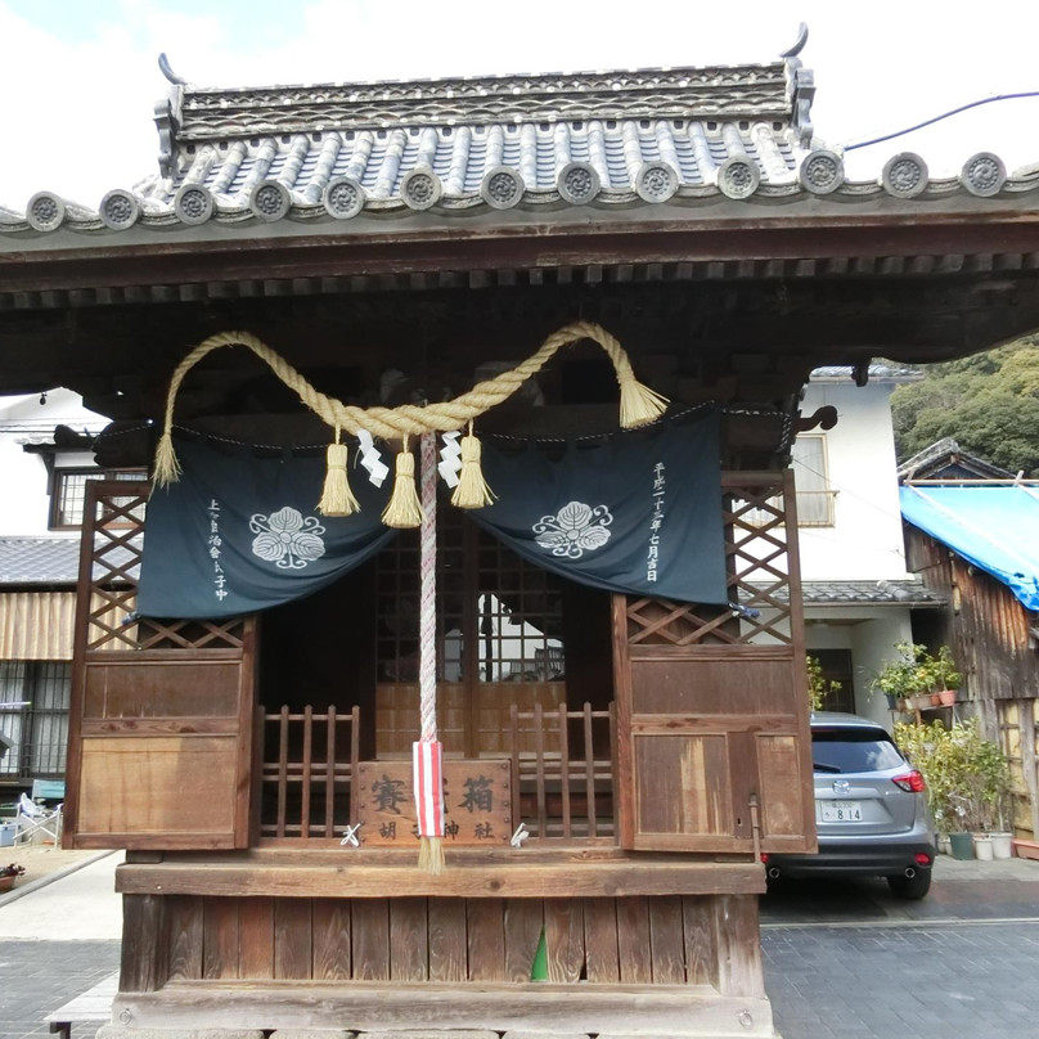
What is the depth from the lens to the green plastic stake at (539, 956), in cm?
534.8
